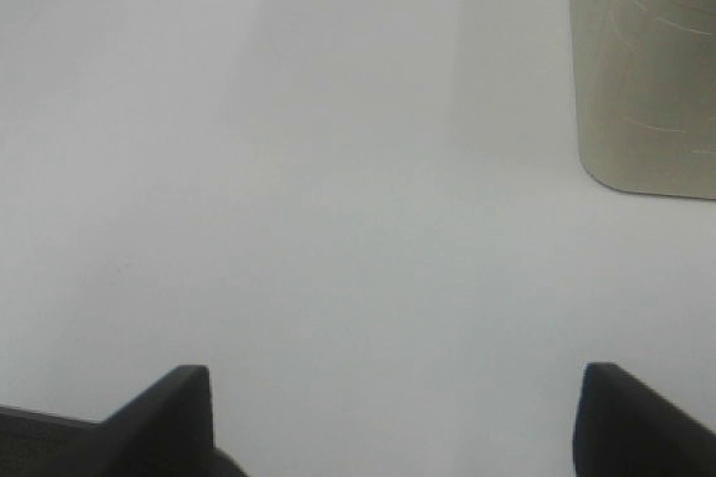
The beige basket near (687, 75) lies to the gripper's right.
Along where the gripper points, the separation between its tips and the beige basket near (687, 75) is 8.4 inches.
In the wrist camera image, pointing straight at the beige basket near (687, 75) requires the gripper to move up.
